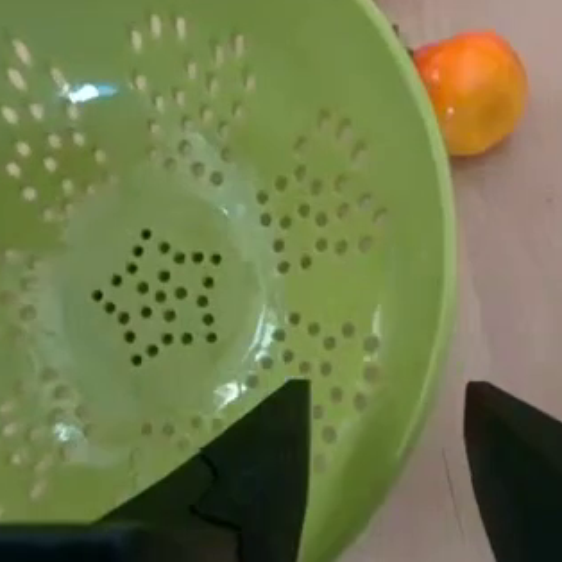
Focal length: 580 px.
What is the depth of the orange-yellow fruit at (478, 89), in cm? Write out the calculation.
Real size: about 2.9 cm
Endpoints: (458, 36), (498, 141)
Size in the image = sqrt((498 - 458)^2 + (141 - 36)^2) = 112 px
Depth = focal length * real size / size in the image = 580 * 2.9 / 112 = 15.0 cm
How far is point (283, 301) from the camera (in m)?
0.153
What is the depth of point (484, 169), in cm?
17.0
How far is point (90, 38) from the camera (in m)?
0.133
